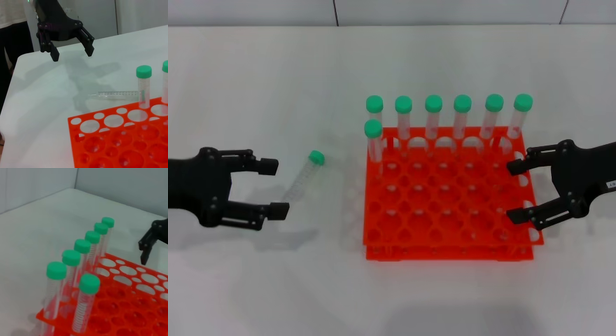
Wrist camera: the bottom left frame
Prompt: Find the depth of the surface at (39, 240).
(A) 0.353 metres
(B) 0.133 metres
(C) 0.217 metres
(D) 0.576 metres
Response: D

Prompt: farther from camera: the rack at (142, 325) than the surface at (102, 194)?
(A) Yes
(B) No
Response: B

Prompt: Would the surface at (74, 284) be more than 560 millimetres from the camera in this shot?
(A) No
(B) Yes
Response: A

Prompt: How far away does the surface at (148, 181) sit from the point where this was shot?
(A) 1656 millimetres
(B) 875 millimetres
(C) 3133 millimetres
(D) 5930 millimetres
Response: B

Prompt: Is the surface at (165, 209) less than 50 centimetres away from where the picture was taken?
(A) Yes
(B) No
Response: B

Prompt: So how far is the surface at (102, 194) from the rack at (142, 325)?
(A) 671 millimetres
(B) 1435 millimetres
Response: A

